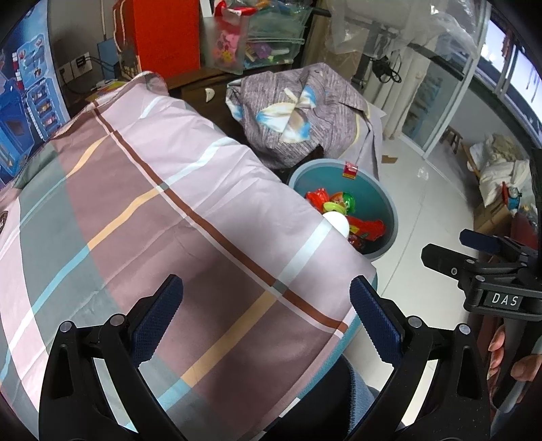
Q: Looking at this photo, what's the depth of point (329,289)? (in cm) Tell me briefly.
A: About 20.9 centimetres from the camera.
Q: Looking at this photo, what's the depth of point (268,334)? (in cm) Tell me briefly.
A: That's 18.2 centimetres.
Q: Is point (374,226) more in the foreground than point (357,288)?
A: No.
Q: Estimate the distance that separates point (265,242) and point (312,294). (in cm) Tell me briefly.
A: My estimate is 7.8 centimetres.
